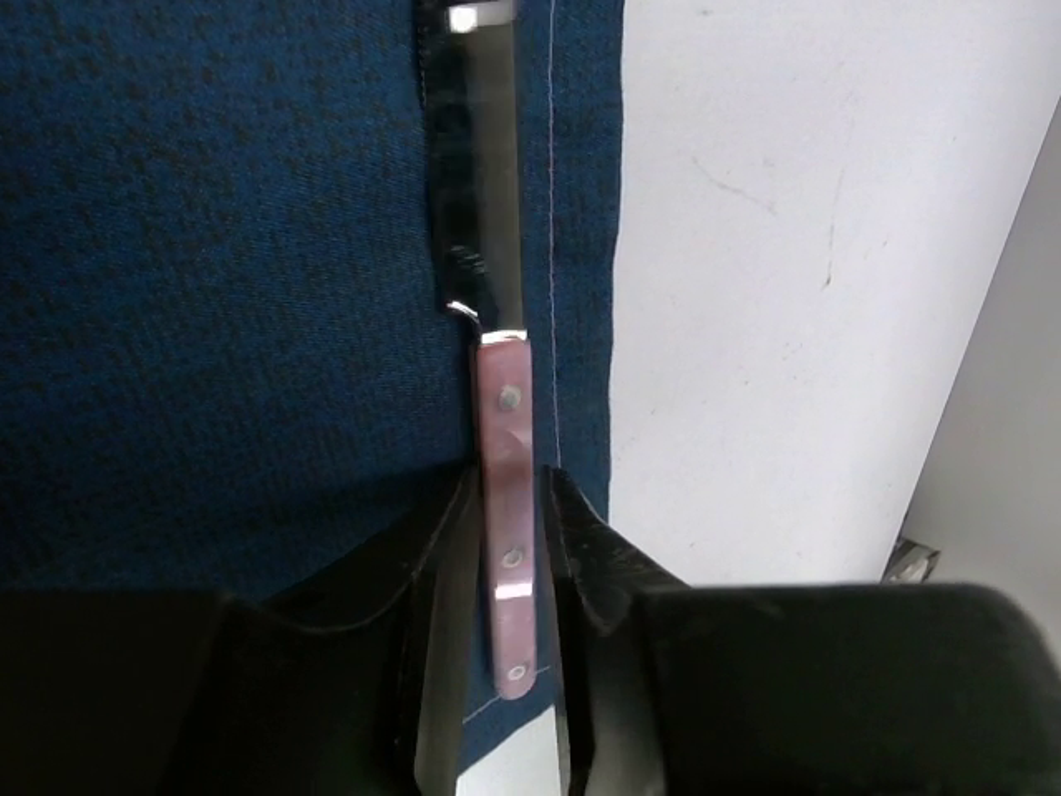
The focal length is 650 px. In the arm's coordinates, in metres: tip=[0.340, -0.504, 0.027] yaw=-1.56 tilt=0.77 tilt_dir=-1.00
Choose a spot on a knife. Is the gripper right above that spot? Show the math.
Knife: pixel (466, 48)
Going straight down, the gripper lands at: (509, 477)
Gap right in the image ≈ -0.006 m
Gap up in the image ≈ 0.087 m
Image right, in the arm's axes = (cos(yaw), sin(yaw)) = (cos(-1.56), sin(-1.56)) = (0.011, -1.000)
Image up, in the arm's axes = (-sin(yaw), cos(yaw)) = (1.000, 0.011)
Move = gap right × image right + gap up × image up = -0.006 × (0.011, -1.000) + 0.087 × (1.000, 0.011) = (0.087, 0.007) m
Goal = tip + move = (0.340, -0.504) + (0.087, 0.007) = (0.427, -0.497) m
Length of the move = √(0.087² + 0.007²) = 0.087 m
Lined up (within 0.02 m)? 0.087 ≥ 0.02, so no
